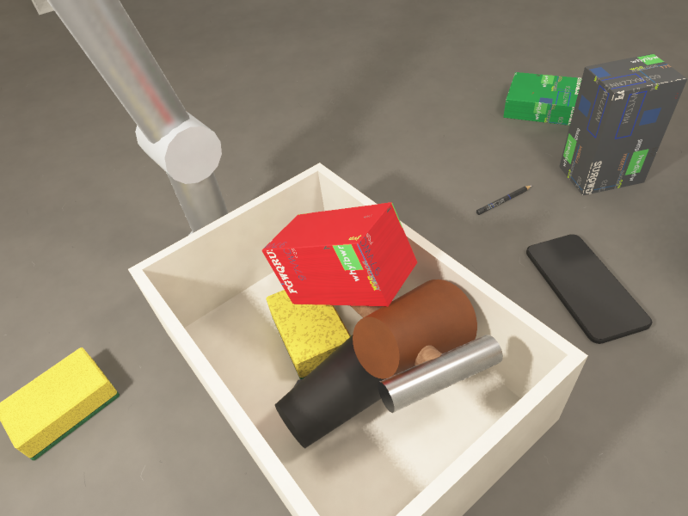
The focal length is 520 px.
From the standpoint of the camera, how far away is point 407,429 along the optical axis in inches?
20.69

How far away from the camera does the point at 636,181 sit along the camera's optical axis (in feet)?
2.41

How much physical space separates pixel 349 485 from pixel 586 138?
21.17 inches

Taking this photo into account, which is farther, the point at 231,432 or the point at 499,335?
the point at 231,432

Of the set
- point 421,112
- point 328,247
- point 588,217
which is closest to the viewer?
point 328,247

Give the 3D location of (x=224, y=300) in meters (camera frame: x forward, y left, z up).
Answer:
(0.661, 0.154, -0.055)

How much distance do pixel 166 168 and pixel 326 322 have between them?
241mm

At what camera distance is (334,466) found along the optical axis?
507 mm

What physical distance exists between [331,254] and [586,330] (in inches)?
12.44

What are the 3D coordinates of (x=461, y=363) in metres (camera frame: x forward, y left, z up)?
(0.434, -0.099, -0.089)

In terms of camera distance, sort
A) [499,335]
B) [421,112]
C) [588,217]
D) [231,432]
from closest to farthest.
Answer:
[499,335], [231,432], [588,217], [421,112]

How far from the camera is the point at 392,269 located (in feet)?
1.58

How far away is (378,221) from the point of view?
0.47 m

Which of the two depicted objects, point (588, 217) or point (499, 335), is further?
point (588, 217)

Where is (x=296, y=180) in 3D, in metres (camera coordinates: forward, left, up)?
(0.632, 0.059, 0.096)

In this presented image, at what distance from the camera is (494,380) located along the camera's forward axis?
0.55m

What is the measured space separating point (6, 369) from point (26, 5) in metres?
1.34

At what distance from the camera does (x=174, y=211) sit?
803 mm

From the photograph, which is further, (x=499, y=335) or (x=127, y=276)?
(x=127, y=276)

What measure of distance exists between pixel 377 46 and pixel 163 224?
0.62m

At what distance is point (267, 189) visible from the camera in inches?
32.16

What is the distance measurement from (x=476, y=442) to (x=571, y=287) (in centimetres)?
30.3

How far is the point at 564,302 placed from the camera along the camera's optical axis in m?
0.61
